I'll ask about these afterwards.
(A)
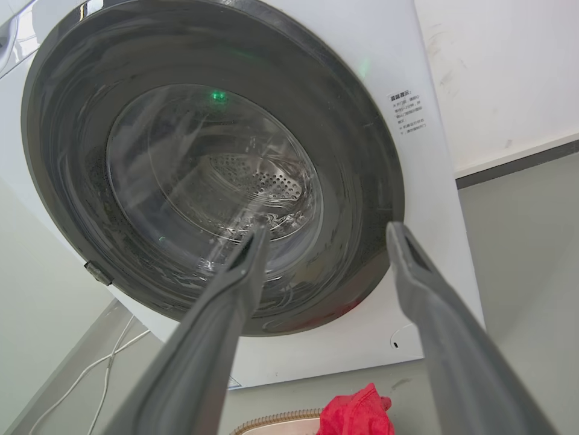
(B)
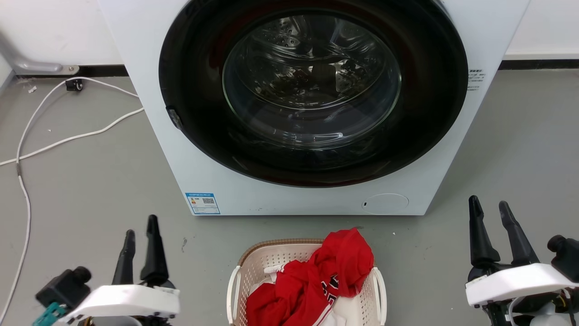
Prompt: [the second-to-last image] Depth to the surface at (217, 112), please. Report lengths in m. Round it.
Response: 0.38 m

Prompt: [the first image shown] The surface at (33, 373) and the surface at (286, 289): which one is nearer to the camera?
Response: the surface at (286, 289)

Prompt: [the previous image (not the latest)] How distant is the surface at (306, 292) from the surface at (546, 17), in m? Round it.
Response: 0.86 m

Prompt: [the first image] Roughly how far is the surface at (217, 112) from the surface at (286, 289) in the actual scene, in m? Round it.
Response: 0.27 m

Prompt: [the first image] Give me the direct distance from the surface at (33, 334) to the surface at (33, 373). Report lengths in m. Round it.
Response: 0.15 m

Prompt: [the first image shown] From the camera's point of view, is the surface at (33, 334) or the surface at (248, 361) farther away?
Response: the surface at (33, 334)

